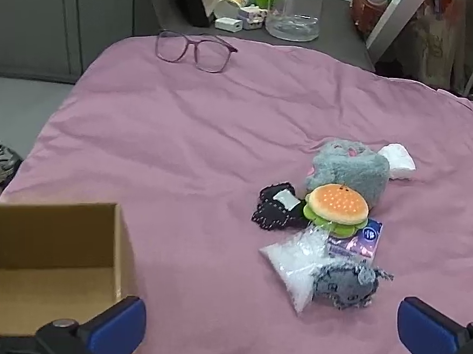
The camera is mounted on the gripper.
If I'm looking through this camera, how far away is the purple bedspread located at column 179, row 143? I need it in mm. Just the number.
483
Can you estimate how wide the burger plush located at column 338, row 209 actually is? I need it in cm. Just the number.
6.3
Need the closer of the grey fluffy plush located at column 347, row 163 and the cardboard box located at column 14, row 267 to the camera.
cardboard box
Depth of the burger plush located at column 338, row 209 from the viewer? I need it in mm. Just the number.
380
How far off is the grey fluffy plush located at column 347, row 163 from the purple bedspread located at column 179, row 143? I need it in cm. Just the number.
20.7
